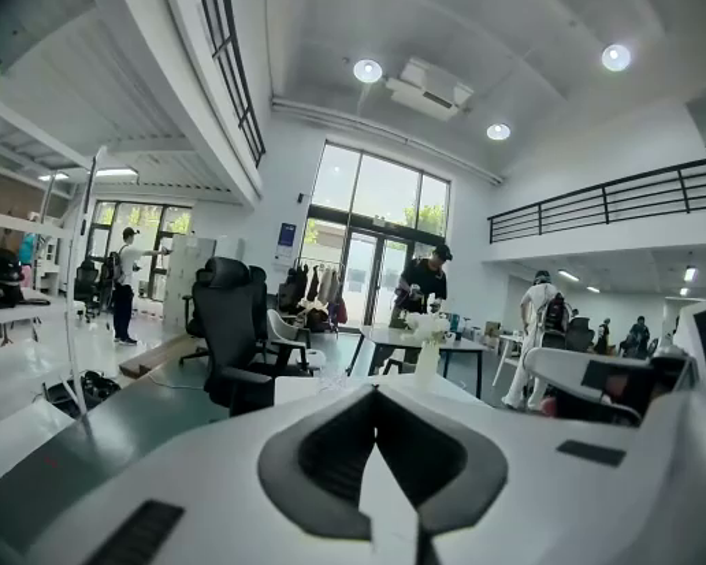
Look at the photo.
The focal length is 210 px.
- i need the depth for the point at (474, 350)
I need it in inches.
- Roughly 62.0 in.
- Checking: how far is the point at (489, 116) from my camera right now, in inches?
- The depth is 138.2 in.
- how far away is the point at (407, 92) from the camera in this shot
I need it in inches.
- The depth is 125.1 in.
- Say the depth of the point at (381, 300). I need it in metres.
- Approximately 4.728 m.
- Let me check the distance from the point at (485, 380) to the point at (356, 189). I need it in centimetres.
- That's roughly 459.9 cm.
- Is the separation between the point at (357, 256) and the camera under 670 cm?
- yes
